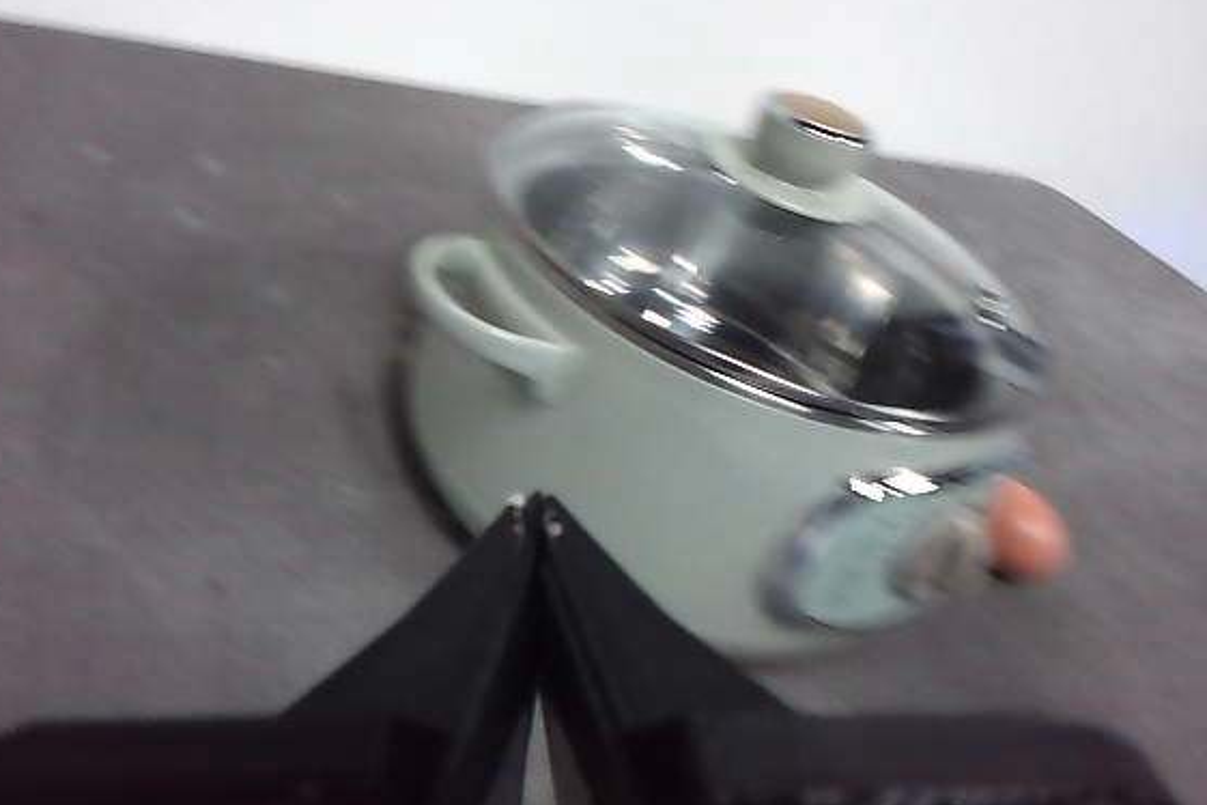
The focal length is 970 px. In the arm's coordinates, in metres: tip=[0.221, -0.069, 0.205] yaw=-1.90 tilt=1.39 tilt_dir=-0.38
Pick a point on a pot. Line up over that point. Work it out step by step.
Pot: at (678, 369)
Where the gripper would land: below the image
Error right in the image ≈ 0.066 m
Error up in the image ≈ 0.157 m
Image right, in the arm's axes = (cos(yaw), sin(yaw)) = (cos(-1.90), sin(-1.90)) = (-0.323, -0.946)
Image up, in the arm's axes = (-sin(yaw), cos(yaw)) = (0.946, -0.323)
Move = error right * image right + error up * image up = 0.066 * (-0.323, -0.946) + 0.157 * (0.946, -0.323) = (0.127, -0.113) m
Target = tip + move = (0.221, -0.069) + (0.127, -0.113) = (0.348, -0.182) m
Length of the move = sqrt(0.127^2 + (-0.113)^2) = 0.170 m
Lined up before the move (within 0.02 m)? 0.170 >= 0.02, so no
